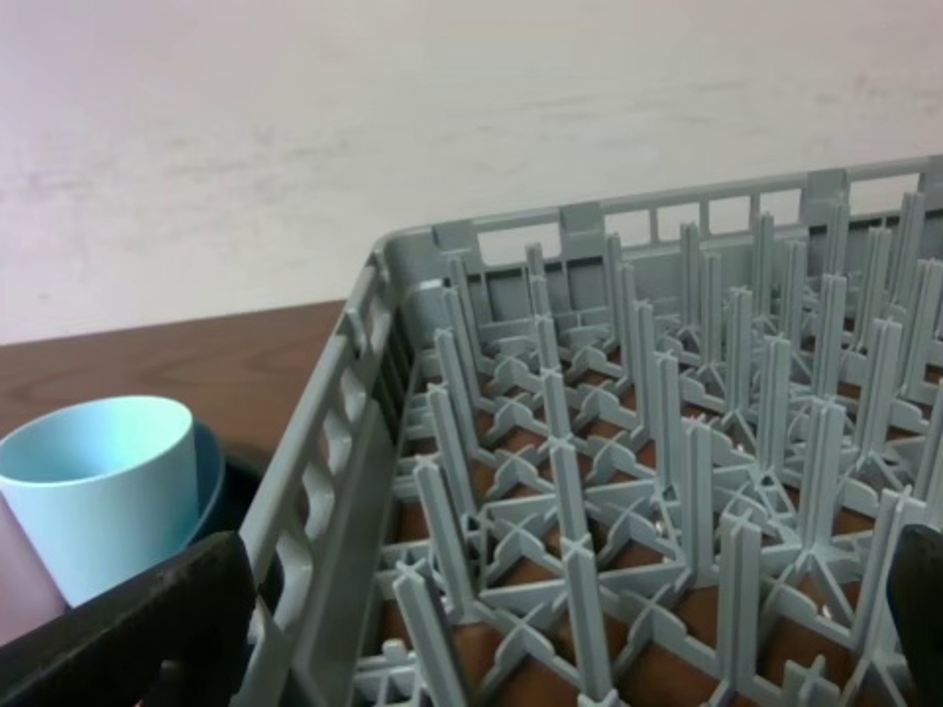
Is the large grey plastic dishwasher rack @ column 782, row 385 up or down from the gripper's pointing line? down
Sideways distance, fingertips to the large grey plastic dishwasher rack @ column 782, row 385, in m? right: 0.107 m
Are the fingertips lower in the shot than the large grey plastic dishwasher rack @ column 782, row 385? yes
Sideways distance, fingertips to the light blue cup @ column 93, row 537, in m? left: 0.200 m
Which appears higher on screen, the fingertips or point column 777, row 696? the fingertips
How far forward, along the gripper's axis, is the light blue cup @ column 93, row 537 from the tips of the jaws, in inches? 5.3 in
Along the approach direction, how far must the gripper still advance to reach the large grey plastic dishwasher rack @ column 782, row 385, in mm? 212 mm
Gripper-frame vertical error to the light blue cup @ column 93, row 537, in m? down: 0.111 m
